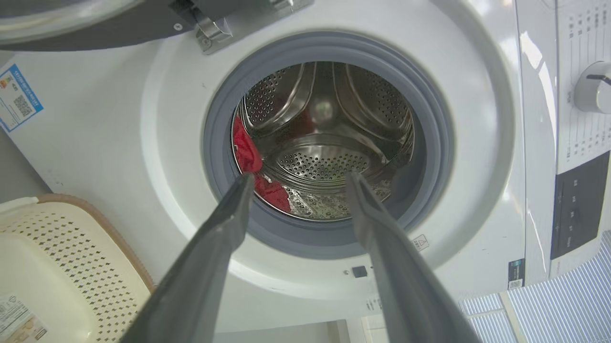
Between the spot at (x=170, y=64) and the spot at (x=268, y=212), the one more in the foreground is the spot at (x=170, y=64).
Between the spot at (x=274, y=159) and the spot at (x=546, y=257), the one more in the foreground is the spot at (x=546, y=257).
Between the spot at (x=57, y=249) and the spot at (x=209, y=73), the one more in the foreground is the spot at (x=209, y=73).
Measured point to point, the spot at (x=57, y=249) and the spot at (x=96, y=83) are 0.291 m apart.
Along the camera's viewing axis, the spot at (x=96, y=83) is 0.303 m out.
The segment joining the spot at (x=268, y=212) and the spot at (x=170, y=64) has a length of 0.284 m.
